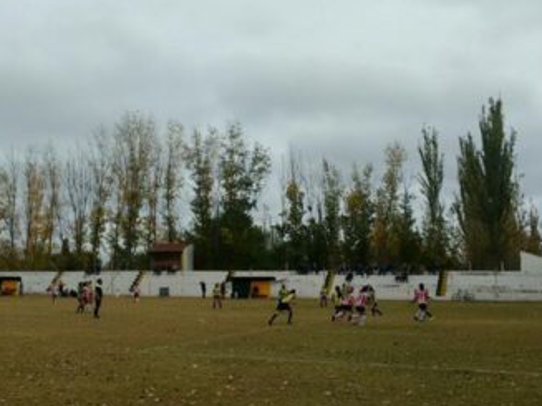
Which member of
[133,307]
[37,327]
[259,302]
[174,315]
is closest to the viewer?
[37,327]

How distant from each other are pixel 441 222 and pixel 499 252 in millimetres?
8281

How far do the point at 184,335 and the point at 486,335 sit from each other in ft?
33.4

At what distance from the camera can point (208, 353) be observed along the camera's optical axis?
60.0 feet

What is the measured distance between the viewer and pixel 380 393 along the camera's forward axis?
12455 mm

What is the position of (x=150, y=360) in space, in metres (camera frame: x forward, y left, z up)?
(16.58, 2.84, -3.70)

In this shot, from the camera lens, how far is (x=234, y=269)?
256 feet

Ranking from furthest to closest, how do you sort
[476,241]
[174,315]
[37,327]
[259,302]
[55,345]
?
[476,241], [259,302], [174,315], [37,327], [55,345]

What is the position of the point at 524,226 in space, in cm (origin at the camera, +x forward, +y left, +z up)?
(8066, -2785, -263)

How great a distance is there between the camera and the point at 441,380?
551 inches

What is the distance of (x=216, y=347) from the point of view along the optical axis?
65.5 feet

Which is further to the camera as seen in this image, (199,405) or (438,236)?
(438,236)

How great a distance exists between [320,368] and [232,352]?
12.7 ft

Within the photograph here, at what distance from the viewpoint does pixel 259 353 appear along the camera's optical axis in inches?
723

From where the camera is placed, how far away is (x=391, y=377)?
14.4 m

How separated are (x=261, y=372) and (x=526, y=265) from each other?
54.6 m

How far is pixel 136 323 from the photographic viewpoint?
95.0 feet

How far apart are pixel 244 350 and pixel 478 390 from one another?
7.70m

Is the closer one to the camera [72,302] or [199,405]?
[199,405]

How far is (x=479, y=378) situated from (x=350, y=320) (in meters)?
16.9

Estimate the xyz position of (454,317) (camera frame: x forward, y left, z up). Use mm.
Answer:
(36622, -9272, -5804)

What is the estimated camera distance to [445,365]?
1626cm

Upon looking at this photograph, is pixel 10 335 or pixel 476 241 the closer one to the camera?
pixel 10 335
